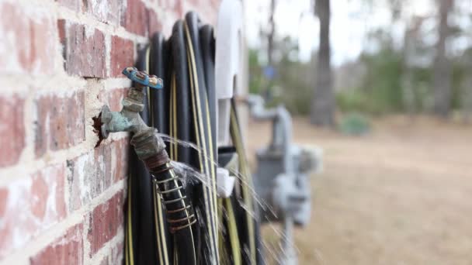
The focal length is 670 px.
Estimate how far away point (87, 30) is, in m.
0.794
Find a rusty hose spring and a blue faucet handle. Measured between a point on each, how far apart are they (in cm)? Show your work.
Rusty hose spring: pixel (171, 192), depth ≈ 84.2 cm
Blue faucet handle: pixel (143, 77), depth ≈ 81.2 cm
Gap across the image ≈ 14.6 cm
Depth gap = 84.2 - 81.2 = 3.0 cm
Straight-line distance = √(gap across the image² + depth gap²) = √(14.6² + 3.0²) = 14.9 cm
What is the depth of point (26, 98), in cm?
67.6
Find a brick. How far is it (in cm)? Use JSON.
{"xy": [95, 173], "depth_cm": 83.3}
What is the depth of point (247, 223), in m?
1.022
